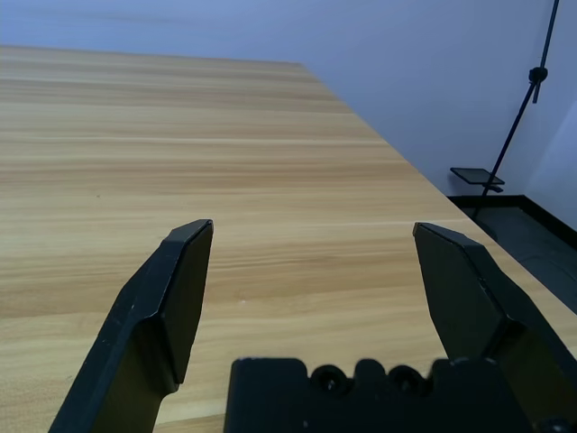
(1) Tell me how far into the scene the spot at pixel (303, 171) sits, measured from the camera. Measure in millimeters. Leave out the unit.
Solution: 454
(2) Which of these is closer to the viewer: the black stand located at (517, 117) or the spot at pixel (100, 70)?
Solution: spot at pixel (100, 70)
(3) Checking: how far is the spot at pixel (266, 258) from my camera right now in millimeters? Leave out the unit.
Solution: 302
